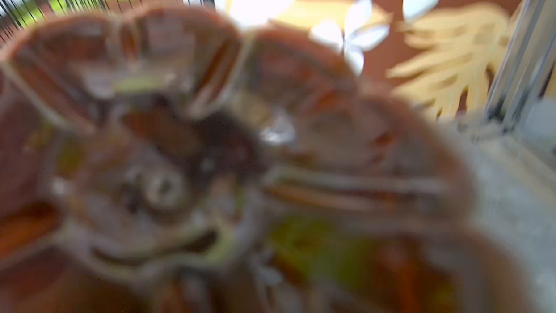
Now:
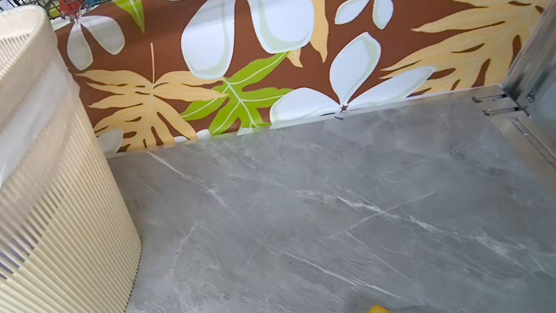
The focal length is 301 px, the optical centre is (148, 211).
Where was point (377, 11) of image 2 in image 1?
[350, 63]
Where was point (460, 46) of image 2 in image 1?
[435, 78]
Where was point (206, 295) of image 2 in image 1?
out of view
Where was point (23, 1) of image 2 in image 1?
hidden
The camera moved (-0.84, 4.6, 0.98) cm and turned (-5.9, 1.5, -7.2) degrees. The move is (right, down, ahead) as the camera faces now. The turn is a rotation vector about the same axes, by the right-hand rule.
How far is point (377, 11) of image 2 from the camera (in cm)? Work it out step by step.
In image 1: (350, 63)
Lens distortion: small, but non-square pixels can throw off triangulation
Estimated depth: about 40.2 cm
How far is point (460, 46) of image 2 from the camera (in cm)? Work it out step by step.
In image 1: (435, 78)
Lens distortion: small, but non-square pixels can throw off triangulation
Estimated depth: about 42.0 cm
